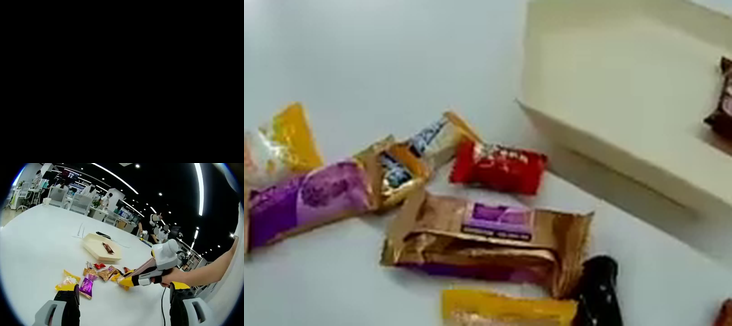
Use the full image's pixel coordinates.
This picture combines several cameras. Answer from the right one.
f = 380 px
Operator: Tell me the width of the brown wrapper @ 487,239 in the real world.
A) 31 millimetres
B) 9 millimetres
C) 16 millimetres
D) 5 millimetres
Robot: A) 31 millimetres
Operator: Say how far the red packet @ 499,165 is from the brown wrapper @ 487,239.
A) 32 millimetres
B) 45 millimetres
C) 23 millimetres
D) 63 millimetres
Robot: B) 45 millimetres
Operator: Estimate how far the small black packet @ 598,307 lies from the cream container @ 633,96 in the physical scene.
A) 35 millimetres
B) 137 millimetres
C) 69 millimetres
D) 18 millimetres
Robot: B) 137 millimetres
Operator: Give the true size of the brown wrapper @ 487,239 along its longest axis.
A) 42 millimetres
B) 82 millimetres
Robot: B) 82 millimetres
